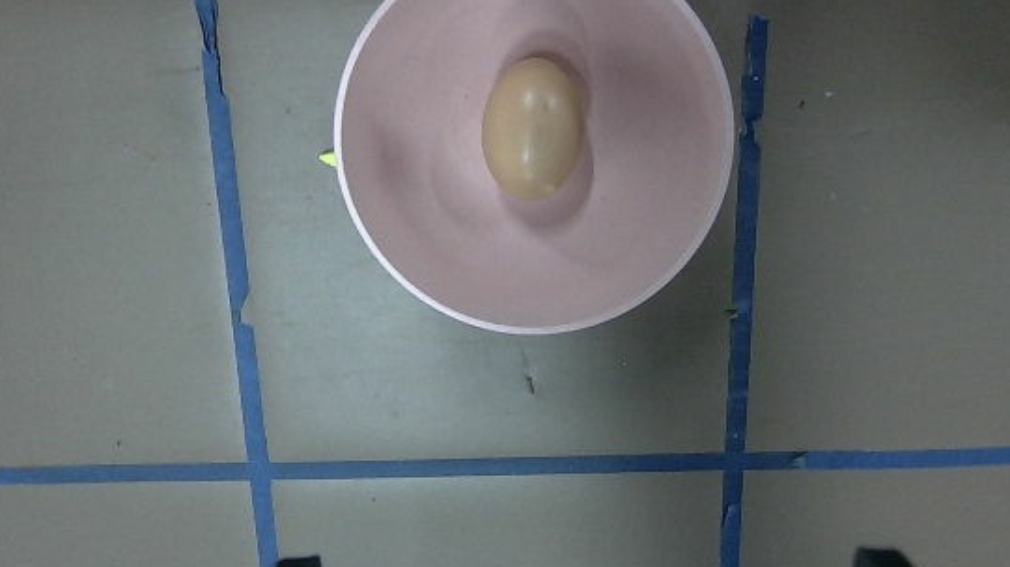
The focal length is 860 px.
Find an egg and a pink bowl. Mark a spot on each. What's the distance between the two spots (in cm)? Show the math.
Egg: pixel (533, 131), depth ≈ 35.0 cm
Pink bowl: pixel (566, 262), depth ≈ 38.0 cm
Gap in the image plane ≈ 5.5 cm
Depth gap = 38.0 − 35.0 = 3.0 cm
Distance = √(gap in the image plane² + depth gap²) = √(5.5² + 3.0²) = 6.3 cm
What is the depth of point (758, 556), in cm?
45.2
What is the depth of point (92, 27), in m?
0.375
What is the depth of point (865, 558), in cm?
14.1
